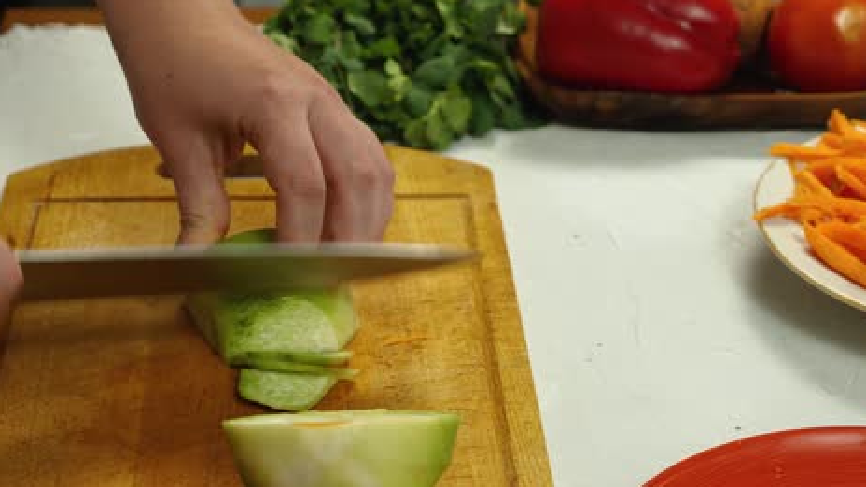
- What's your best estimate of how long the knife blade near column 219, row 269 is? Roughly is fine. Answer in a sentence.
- The object referred to as the knife blade near column 219, row 269 is roughly 184 millimeters long.
